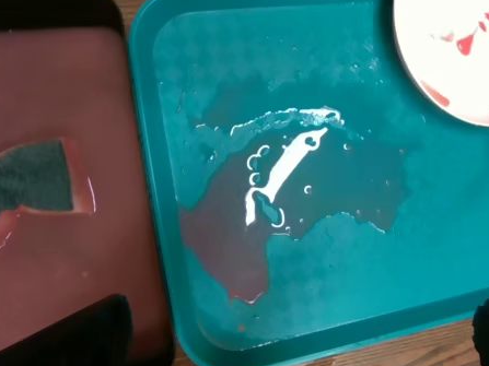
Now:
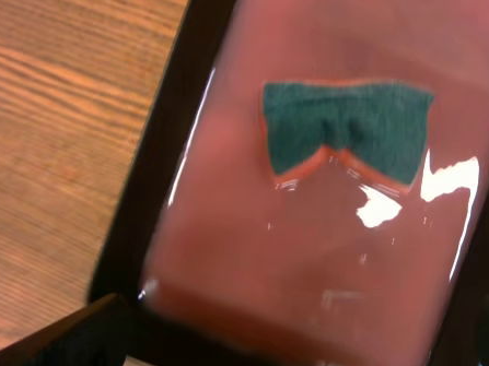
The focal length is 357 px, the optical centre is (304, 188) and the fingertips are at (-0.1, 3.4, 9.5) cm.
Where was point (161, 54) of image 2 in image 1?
out of view
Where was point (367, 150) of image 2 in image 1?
[25, 201]
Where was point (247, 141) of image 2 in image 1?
out of view
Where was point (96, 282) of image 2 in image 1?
out of view
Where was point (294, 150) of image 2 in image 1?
out of view
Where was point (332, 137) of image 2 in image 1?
out of view
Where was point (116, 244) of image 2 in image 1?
out of view
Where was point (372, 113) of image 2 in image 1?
[11, 175]
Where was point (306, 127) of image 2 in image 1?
out of view
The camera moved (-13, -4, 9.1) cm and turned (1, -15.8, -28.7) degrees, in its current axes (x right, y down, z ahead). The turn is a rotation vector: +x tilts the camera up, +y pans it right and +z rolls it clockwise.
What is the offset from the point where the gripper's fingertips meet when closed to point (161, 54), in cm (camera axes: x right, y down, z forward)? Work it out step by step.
In image 1: out of view, so can't triangulate
Depth by eye ≈ 21.5 cm
Right of the camera ≈ -8.7 cm
Down from the camera ≈ -8.2 cm
Offset = (right, down, depth) - fingertips = (-8.7, -8.2, 21.5) - (-0.1, 3.4, 9.5) = (-8.6, -11.6, 12.0) cm
If I closed now, would that point be between the fingertips? no
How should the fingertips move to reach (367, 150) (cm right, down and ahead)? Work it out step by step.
In image 1: (25, 201)
Lens distortion: small
With the camera's turn undone = (25, 201) rotated by (-1, 15.8, 28.7) degrees = (177, 111)
Parallax in x = 177 - 367 = -190 px
Pixels from centre = 177 - 304 = -127 px
Depth = (focal length × move right - pixels from centre × move ahead) / parallax = (357 × (-13) - (-127) × 9.1) / (-190) = (-4641 - (-1155.7)) / (-190) = -3485.3 / (-190) = 18.3 cm
Right of the camera = (x - centre x) × depth / focal length = (367 - 304) × 18.3 / 357 = 3.2 cm
Down from the camera = (y - centre y) × depth / focal length = (150 - 188) × 18.3 / 357 = -1.9 cm
Offset = (right, down, depth) - fingertips = (3.2, -1.9, 18.3) - (-0.1, 3.4, 9.5) = (3.3, -5.3, 8.8) cm
If I closed now, would that point be between the fingertips? no
